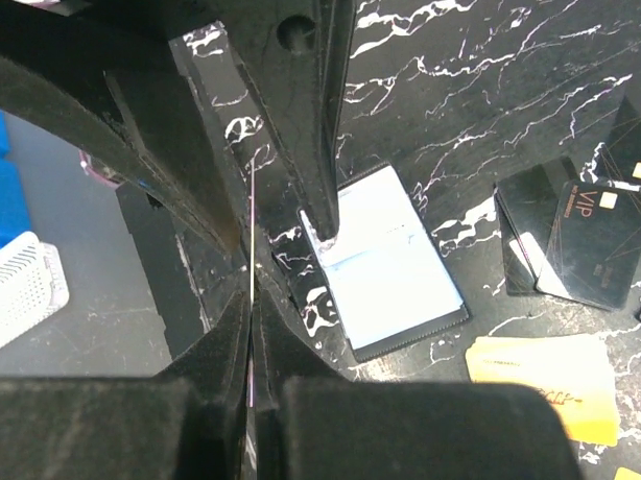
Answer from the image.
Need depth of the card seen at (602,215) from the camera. The camera is 0.326 meters from the card seen at (602,215).
